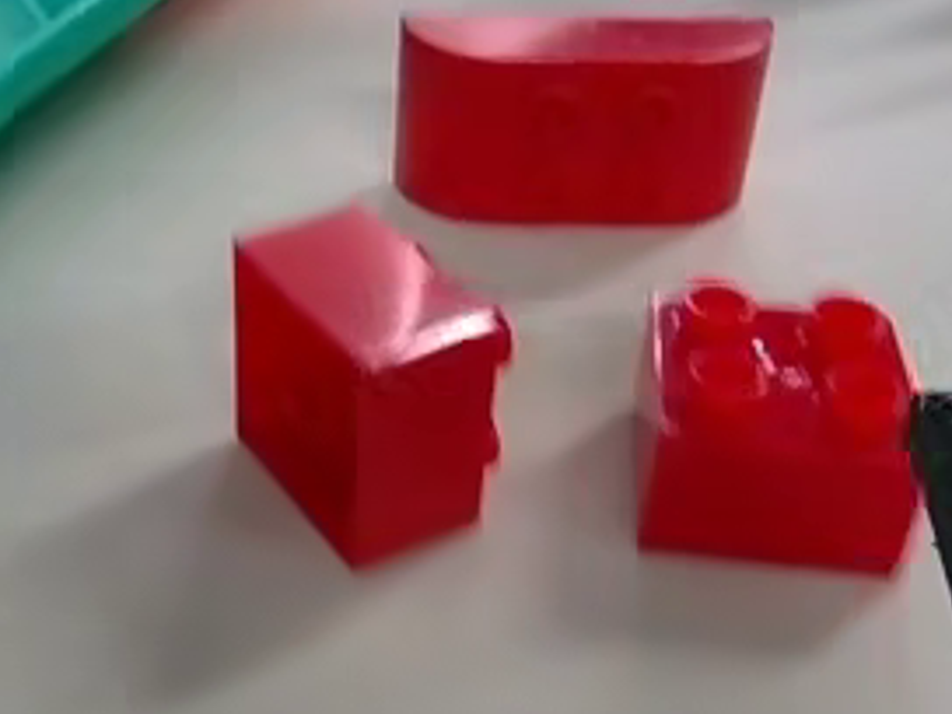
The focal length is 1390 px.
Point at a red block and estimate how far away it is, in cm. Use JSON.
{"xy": [369, 365], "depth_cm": 15.4}
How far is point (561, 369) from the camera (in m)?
0.203
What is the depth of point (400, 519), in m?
0.168
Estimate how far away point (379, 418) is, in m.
0.158
